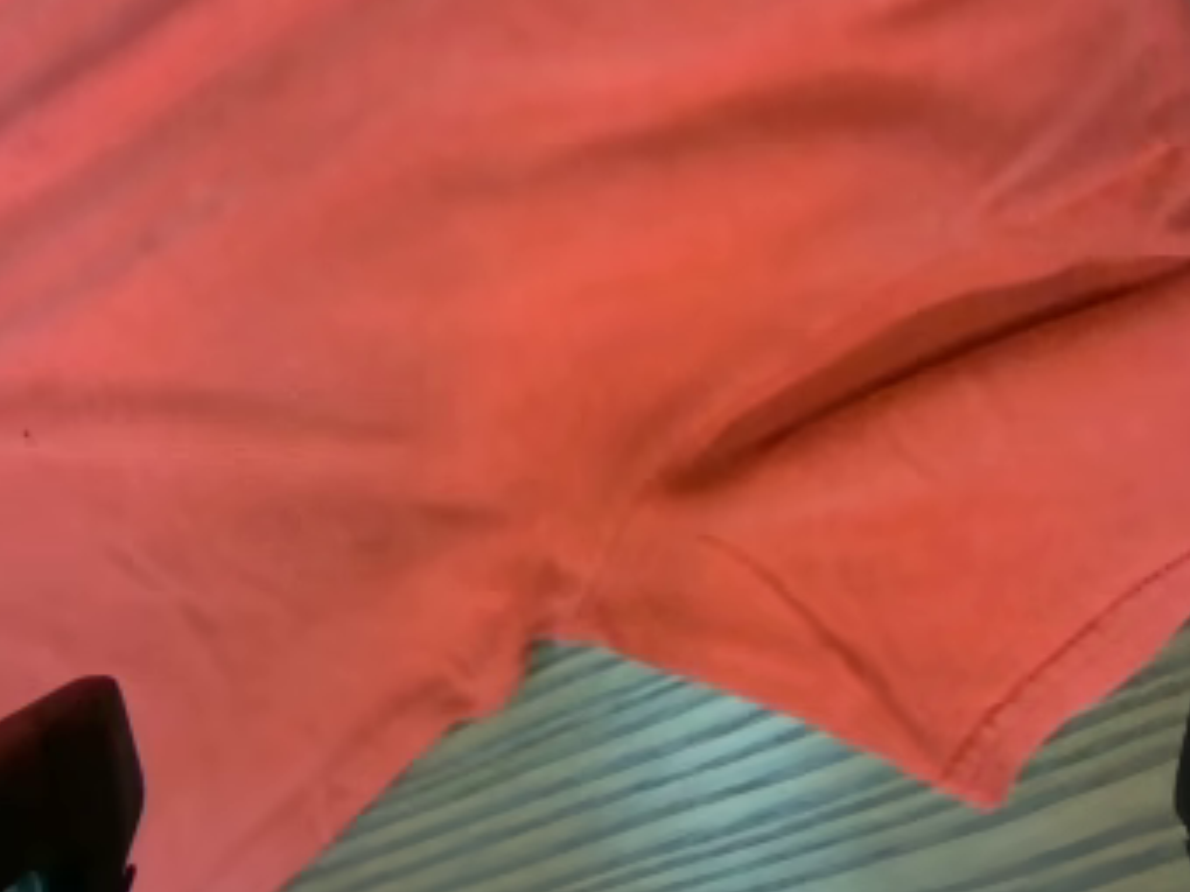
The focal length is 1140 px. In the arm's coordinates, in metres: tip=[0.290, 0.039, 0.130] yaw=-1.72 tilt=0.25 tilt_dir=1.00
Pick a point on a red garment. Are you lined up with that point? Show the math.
Red garment: pixel (407, 166)
Where the gripper would land: (848, 276)
Error right in the image ≈ -0.094 m
Error up in the image ≈ 0.016 m
Image right, in the arm's axes = (cos(yaw), sin(yaw)) = (cos(-1.72), sin(-1.72)) = (-0.149, -0.989)
Image up, in the arm's axes = (-sin(yaw), cos(yaw)) = (0.989, -0.149)
Move = error right × image right + error up × image up = -0.094 × (-0.149, -0.989) + 0.016 × (0.989, -0.149) = (0.030, 0.091) m
Target = tip + move = (0.290, 0.039) + (0.030, 0.091) = (0.320, 0.130) m
Distance to move = √(0.030² + 0.091²) = 0.096 m
Lined up (within 0.02 m)? 0.096 ≥ 0.02, so no
